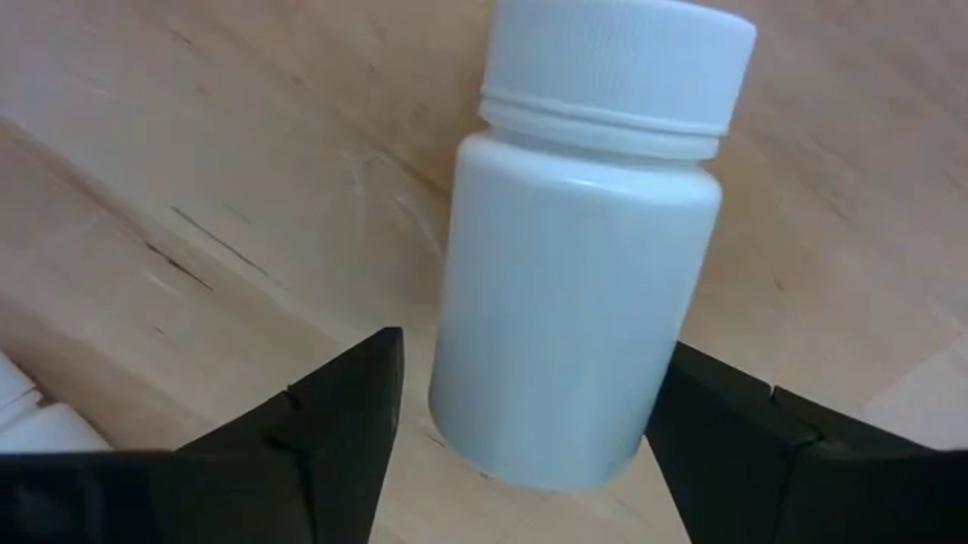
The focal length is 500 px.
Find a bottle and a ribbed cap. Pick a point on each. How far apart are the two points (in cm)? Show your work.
Bottle: pixel (586, 209), depth ~ 6.0 cm
Ribbed cap: pixel (616, 73), depth ~ 5.6 cm
Difference across the image ~ 1.5 cm
Depth difference = 6.0 - 5.6 = 0.4 cm
Total distance = sqrt(difference across the image**2 + depth difference**2) = sqrt(1.5**2 + 0.4**2) = 1.6 cm
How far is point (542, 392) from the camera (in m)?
0.070
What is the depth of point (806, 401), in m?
0.070
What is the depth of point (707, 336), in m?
0.103
